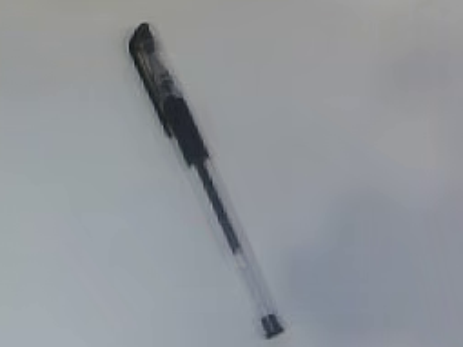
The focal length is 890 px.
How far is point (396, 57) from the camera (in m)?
0.418
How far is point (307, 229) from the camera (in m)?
0.390
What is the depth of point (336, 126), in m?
0.405
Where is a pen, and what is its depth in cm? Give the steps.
Position in the image: (160, 86)
Edges: (134, 31), (279, 334)
Size in pixels = sqrt((279 - 134)**2 + (334 - 31)**2) = 336 px
True size ~ 14.9 cm
Depth = focal length * true size / size in pixels = 890 * 14.9 / 336 = 39.5 cm
